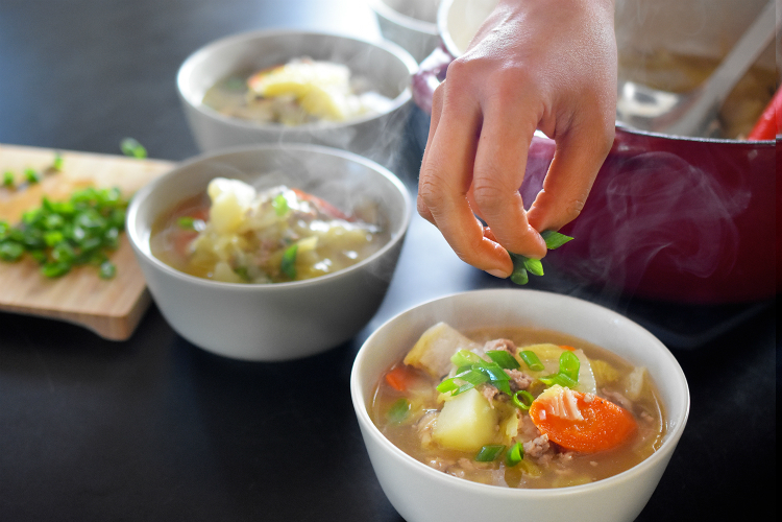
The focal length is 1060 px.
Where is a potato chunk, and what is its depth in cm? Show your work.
Position in the image: (438, 350)
Edges: (405, 363), (466, 337)
Size in the image = sqrt((466 - 405)^2 + (363 - 337)^2) = 66 px
Physical size: about 3.0 cm
Distance = focal length * physical size / size in the image = 1060 * 3.0 / 66 = 48.2 cm
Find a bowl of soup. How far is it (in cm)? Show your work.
Position in the image: (270, 246)
Edges: (139, 259), (404, 234)
Size in the image = sqrt((404 - 139)^2 + (259 - 234)^2) = 266 px
Physical size: about 14.0 cm
Distance = focal length * physical size / size in the image = 1060 * 14.0 / 266 = 55.8 cm
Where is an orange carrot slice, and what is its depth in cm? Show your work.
Position in the image: (581, 420)
Edges: (530, 407), (634, 432)
Size in the image = sqrt((634 - 530)^2 + (432 - 407)^2) = 107 px
Physical size: about 4.4 cm
Distance = focal length * physical size / size in the image = 1060 * 4.4 / 107 = 43.6 cm
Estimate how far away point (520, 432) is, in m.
0.439
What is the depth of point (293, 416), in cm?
51.1
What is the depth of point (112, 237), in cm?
62.4
